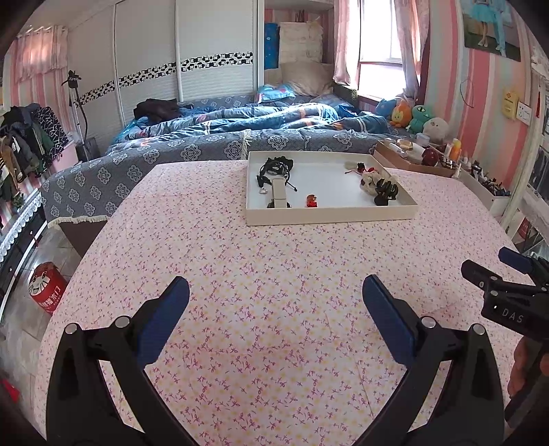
Seen from the camera, the surface at (392, 64) lies at a depth of 1318 mm.
The camera is separated from the surface at (103, 128) by 2116 mm.
A straight line from the surface at (392, 64) to the surface at (103, 128) would be 3652 mm long.
